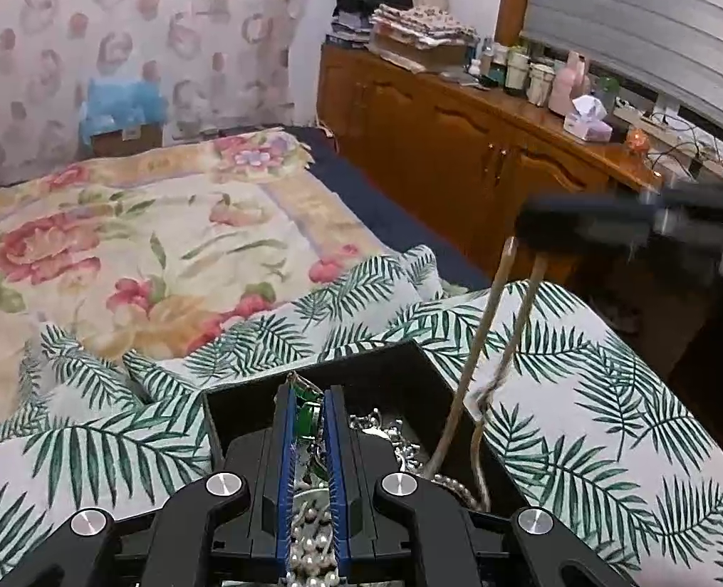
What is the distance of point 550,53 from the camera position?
152.3 cm

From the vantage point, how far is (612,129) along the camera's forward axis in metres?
1.23

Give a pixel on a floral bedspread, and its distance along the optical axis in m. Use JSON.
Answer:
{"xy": [83, 248], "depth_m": 0.798}

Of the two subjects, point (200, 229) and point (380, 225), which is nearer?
point (200, 229)

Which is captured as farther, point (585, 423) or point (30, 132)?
point (30, 132)

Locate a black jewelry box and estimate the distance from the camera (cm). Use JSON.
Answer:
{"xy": [386, 367], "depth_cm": 26.0}

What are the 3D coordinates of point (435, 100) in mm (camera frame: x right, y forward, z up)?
(286, 1488, 704)

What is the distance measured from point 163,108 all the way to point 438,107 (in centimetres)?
115.0

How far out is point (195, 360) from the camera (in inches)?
23.75

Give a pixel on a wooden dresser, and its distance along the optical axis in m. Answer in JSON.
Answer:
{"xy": [461, 139], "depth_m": 1.448}

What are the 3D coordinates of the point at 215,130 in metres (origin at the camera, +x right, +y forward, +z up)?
(-0.660, 1.846, 0.759)

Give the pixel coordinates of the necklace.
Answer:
[471,367]

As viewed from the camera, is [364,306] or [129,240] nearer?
[364,306]

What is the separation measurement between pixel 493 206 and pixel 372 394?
1281 mm

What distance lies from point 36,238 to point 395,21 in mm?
1469

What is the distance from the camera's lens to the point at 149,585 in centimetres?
5.0

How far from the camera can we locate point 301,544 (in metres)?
0.19

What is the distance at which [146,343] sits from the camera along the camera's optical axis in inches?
24.57

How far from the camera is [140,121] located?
1.54 m

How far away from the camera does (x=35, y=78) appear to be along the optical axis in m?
1.24

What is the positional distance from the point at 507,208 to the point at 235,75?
1.30 metres
